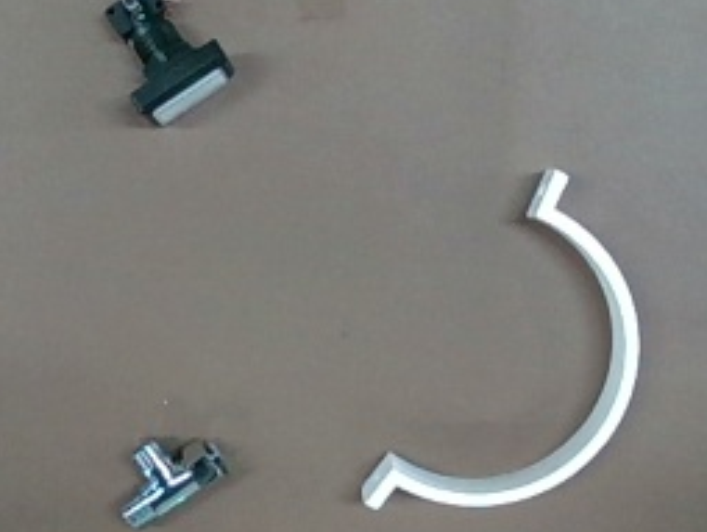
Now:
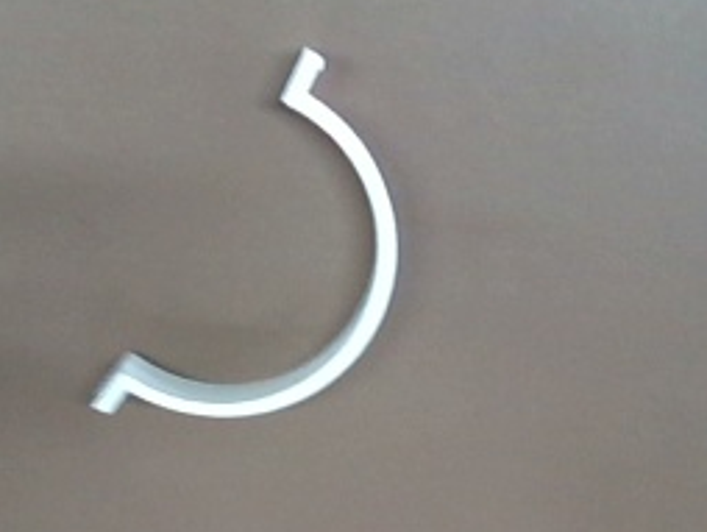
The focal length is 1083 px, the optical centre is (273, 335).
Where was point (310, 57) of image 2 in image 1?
[557, 175]
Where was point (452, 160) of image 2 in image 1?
[677, 261]
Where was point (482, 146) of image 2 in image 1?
[704, 247]
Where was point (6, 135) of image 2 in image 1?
[278, 259]
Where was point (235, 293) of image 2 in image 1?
[485, 392]
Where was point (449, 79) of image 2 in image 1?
[672, 190]
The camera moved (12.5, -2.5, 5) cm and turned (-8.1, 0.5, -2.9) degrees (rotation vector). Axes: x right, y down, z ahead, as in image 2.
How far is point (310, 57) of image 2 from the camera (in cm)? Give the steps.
Same point in image 1: (557, 175)
Lens distortion: small
With the camera's turn undone = (557, 175) rotated by (8.1, -0.5, 2.9) degrees = (567, 30)
Disparity in x = 567 − 310 = 257 px
Pixels from centre = 567 − 273 = 294 px
Depth = (focal length × move right − pixels from centre × move ahead) ÷ disparity = (1083 × 12.5 − 294 × 5) ÷ 257 = (13537.5 − 1470) ÷ 257 = 12067.5 ÷ 257 = 47.0 cm
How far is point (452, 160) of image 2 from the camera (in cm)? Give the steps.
Same point in image 1: (677, 261)
Lens distortion: small
With the camera's turn undone = (677, 261) rotated by (8.1, -0.5, 2.9) degrees = (681, 126)
Disparity in x = 681 − 452 = 229 px
Pixels from centre = 681 − 273 = 408 px
Depth = (focal length × move right − pixels from centre × move ahead) ÷ disparity = (1083 × 12.5 − 408 × 5) ÷ 229 = (13537.5 − 2040) ÷ 229 = 11497.5 ÷ 229 = 50.2 cm
